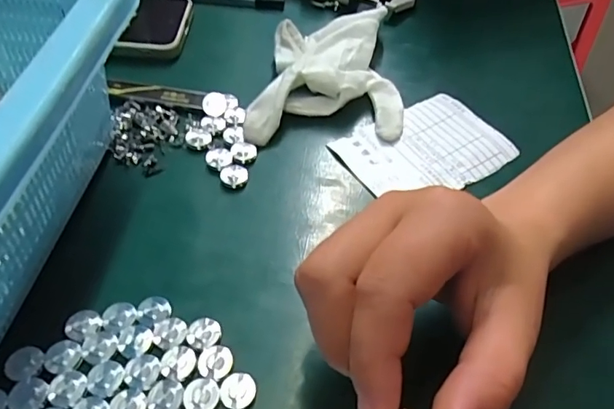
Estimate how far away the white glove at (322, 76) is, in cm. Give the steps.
Endpoints: (245, 113), (403, 113)
Actual span ≈ 11.0 cm
Span in the image = 403 - 245 = 158 px
Focal length ≈ 480 px
Distance = focal length * actual span / span in the image = 480 * 11.0 / 158 = 33.4 cm
